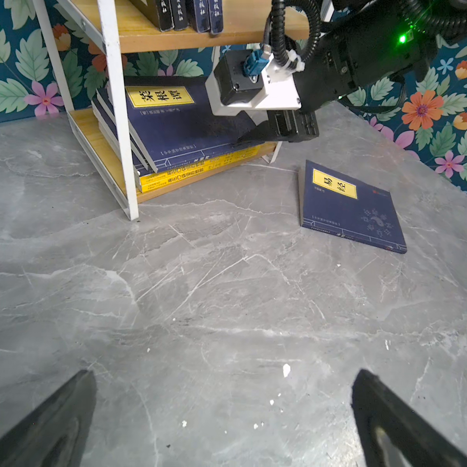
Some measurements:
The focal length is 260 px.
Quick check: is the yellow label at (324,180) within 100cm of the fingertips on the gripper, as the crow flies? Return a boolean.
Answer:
True
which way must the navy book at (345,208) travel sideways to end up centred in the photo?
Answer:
Left.
